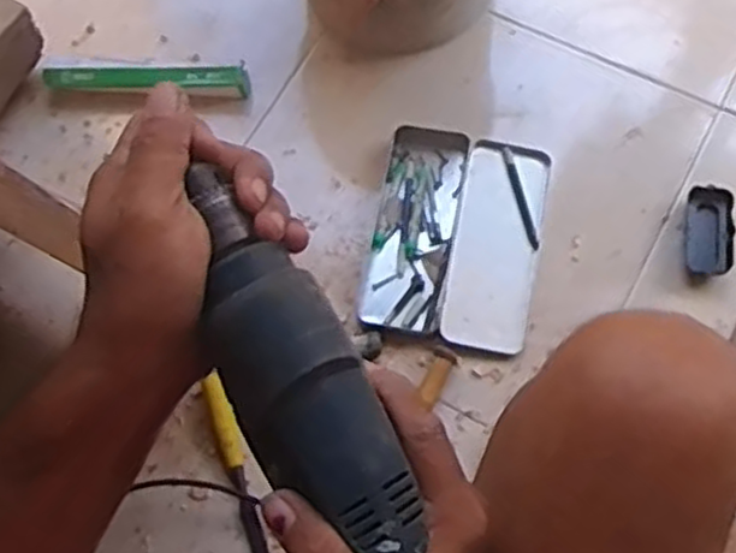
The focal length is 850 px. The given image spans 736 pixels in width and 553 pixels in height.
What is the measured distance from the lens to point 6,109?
1.115 metres

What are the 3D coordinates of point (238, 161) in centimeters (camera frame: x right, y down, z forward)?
(-6.2, -5.5, 40.8)

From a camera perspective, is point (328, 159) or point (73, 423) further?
point (328, 159)

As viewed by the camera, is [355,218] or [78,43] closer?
[355,218]

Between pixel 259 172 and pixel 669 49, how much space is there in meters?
0.853

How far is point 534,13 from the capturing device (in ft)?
3.646

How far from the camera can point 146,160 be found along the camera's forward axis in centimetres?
38.1

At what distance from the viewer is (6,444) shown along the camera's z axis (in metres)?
0.395

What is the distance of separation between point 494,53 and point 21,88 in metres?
0.615

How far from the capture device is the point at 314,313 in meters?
0.383

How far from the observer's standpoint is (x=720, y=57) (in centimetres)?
109.2

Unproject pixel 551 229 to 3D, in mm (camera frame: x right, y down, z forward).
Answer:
(216, -56, 1002)

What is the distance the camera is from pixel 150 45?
1.157m

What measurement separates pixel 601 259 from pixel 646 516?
619 mm

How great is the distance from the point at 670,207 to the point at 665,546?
68.4 centimetres

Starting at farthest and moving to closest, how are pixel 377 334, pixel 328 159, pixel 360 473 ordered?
pixel 328 159, pixel 377 334, pixel 360 473

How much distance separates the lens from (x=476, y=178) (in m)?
1.028

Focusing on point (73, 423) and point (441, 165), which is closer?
point (73, 423)

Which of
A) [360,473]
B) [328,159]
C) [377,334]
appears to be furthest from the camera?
[328,159]

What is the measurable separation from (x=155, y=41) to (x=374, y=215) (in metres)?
0.405

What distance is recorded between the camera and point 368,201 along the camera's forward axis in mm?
1036

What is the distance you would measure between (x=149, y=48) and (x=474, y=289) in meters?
0.553

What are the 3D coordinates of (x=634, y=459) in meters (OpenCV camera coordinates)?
(0.126, 0.087, 0.402)
